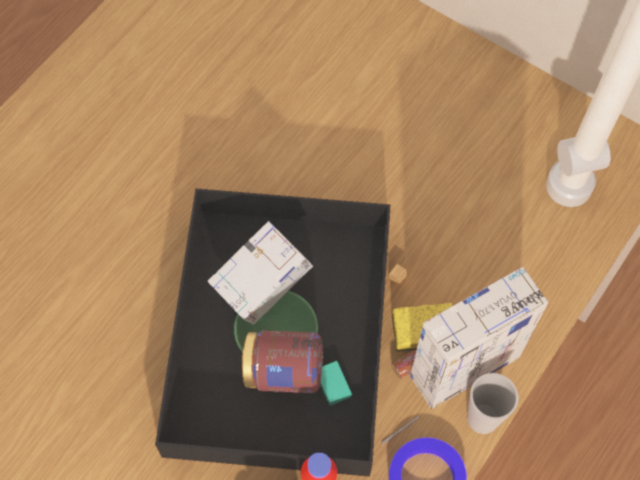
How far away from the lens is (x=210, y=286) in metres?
1.665

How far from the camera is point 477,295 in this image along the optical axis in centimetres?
142.0

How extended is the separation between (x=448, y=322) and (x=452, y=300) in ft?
0.851

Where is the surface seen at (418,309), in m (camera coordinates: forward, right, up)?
(1.621, 0.148, -0.104)

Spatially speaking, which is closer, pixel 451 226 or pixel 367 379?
pixel 367 379

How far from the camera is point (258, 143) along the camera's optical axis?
1777 millimetres

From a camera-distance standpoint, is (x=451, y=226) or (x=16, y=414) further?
(x=451, y=226)

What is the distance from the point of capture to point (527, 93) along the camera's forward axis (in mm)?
1821

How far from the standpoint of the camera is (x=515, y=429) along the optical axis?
2370 millimetres

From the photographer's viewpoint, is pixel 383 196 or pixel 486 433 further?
pixel 383 196

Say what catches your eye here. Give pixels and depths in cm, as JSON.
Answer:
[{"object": "block", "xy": [334, 384], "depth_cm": 158.2}, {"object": "bottle", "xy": [319, 468], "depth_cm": 139.5}]

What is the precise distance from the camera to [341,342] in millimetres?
1628

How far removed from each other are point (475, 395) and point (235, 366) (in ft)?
1.168

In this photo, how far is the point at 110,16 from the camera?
1884mm

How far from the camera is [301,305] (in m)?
1.625

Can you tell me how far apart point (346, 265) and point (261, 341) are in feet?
0.782

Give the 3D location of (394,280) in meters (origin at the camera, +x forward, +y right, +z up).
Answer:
(1.669, 0.115, -0.062)

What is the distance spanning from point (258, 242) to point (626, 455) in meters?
1.180
